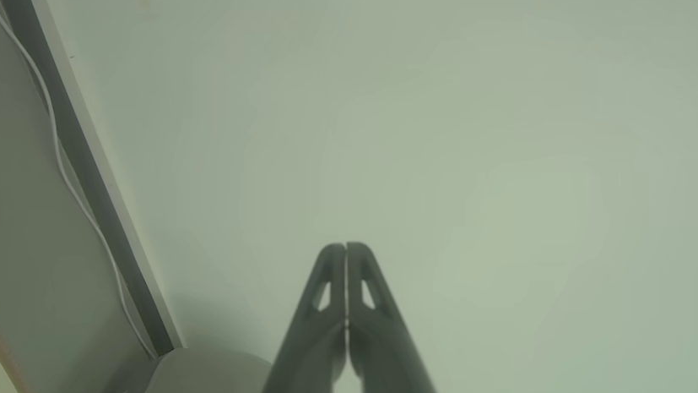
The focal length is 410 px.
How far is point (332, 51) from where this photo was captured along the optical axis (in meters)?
0.600

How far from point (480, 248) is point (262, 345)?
51.3 cm

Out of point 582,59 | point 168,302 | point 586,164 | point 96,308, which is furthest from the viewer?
point 168,302

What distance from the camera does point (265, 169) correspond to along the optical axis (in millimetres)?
692

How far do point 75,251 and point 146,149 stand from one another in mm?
214

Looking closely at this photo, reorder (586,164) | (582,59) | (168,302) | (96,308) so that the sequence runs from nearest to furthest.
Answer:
(582,59)
(586,164)
(96,308)
(168,302)

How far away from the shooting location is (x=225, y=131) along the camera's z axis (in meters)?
0.665

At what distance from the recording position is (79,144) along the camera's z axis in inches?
26.78

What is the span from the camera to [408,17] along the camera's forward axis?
57.2 centimetres

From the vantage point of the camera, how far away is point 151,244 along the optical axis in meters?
0.782

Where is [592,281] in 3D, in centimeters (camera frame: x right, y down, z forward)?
(45.4, 15.8, 74.3)

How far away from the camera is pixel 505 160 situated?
653 mm

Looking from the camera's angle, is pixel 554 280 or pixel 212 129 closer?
pixel 212 129

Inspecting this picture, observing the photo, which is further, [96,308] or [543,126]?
[96,308]

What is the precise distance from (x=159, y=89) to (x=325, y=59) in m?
0.261

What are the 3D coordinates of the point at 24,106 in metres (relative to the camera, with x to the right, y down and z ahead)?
(-0.482, -0.133, 0.609)

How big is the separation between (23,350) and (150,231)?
27.5 centimetres

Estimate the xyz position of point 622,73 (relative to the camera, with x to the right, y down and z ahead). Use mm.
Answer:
(387, -173, 578)

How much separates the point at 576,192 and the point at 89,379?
886 millimetres

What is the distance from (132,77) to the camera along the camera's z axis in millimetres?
635

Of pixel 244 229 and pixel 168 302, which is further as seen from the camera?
pixel 168 302

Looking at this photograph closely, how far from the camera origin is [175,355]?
2.440ft

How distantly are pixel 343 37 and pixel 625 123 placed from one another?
436 mm
